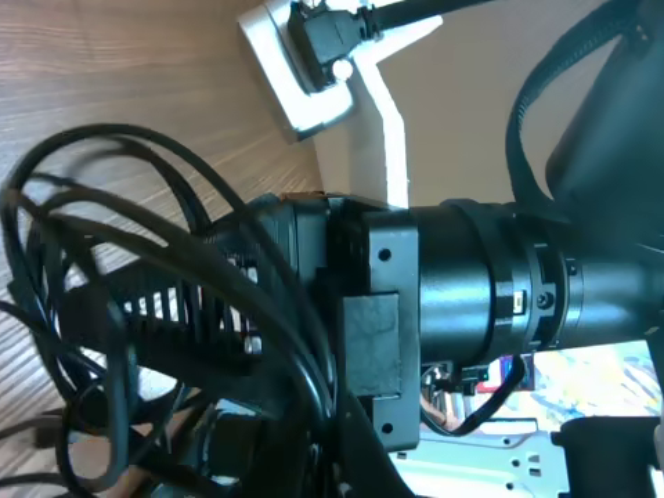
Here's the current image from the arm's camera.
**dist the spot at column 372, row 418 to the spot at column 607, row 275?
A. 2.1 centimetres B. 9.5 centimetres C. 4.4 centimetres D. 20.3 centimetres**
B

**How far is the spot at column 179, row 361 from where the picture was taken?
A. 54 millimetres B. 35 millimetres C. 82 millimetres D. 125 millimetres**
D

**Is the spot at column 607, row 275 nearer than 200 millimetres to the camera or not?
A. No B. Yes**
B

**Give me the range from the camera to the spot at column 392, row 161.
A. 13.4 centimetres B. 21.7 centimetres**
A

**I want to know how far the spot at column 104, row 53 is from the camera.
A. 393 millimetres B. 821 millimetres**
A

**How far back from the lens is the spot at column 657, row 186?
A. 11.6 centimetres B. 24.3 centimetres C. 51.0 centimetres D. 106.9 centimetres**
A

